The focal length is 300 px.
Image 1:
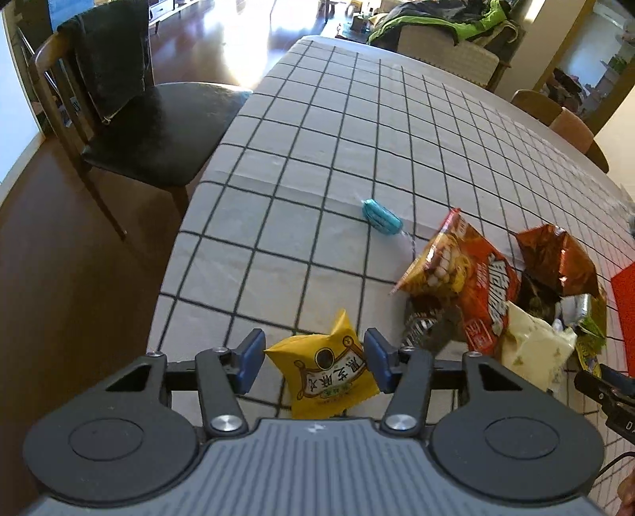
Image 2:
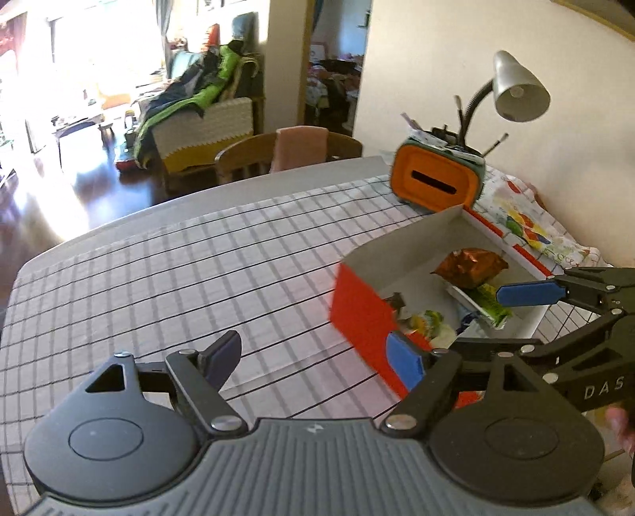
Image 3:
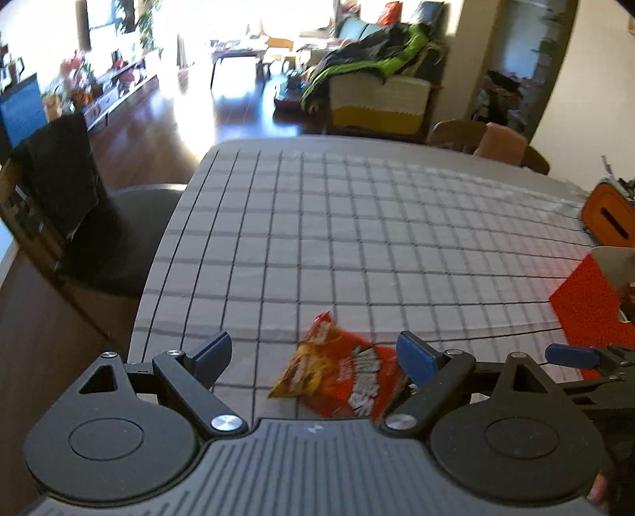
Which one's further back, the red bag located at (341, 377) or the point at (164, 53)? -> The point at (164, 53).
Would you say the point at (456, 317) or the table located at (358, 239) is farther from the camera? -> The table located at (358, 239).
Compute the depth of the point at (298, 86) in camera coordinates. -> Approximately 93.5 inches.
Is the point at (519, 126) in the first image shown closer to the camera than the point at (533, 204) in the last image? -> Yes.
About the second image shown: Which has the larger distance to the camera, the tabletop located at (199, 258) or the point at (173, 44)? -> The point at (173, 44).
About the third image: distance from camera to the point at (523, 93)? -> Approximately 95.5 inches.
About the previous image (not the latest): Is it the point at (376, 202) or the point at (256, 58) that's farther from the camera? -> The point at (256, 58).
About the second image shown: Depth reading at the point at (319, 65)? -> Approximately 126.9 inches.
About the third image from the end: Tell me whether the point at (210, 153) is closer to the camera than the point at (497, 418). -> No.
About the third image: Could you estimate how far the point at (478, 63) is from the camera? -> Approximately 61.8 inches.
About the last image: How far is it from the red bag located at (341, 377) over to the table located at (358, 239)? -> Approximately 7.8 inches.
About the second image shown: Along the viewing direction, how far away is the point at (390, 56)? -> Approximately 37.3 inches.
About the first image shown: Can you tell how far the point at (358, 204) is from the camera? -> Approximately 9.2 inches.
